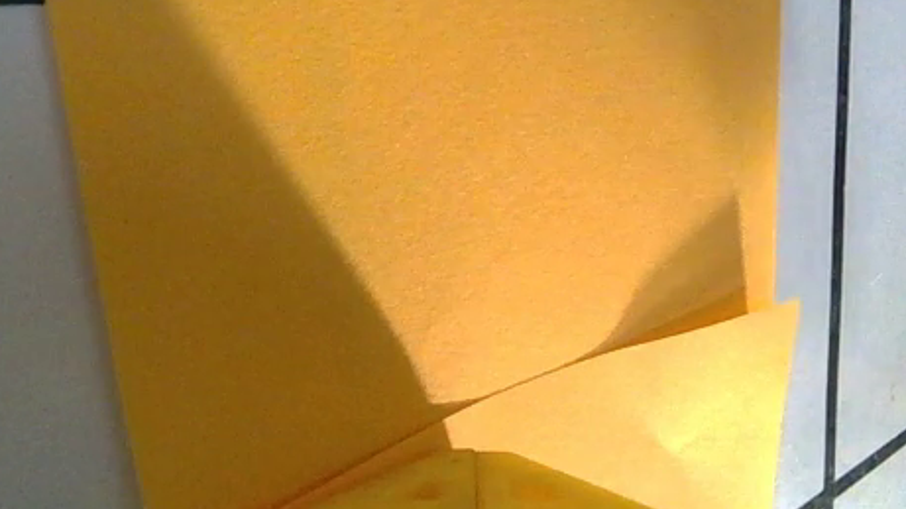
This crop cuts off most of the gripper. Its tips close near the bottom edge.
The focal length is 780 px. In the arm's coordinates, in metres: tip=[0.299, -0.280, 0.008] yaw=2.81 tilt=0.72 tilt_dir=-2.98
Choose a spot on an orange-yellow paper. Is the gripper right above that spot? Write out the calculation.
Orange-yellow paper: at (411, 6)
Where the gripper would land: (460, 486)
Error right in the picture: about -0.008 m
Error up in the picture: about 0.057 m
Picture right, in the arm's axes = (cos(yaw), sin(yaw)) = (cos(2.81), sin(2.81)) = (-0.946, 0.326)
Picture up, in the arm's axes = (-sin(yaw), cos(yaw)) = (-0.326, -0.946)
Move = error right * picture right + error up * picture up = -0.008 * (-0.946, 0.326) + 0.057 * (-0.326, -0.946) = (-0.011, -0.057) m
Target = tip + move = (0.299, -0.280) + (-0.011, -0.057) = (0.288, -0.337) m
Distance to move = sqrt((-0.011)^2 + (-0.057)^2) = 0.058 m
Lined up (within 0.02 m)? 0.058 >= 0.02, so no
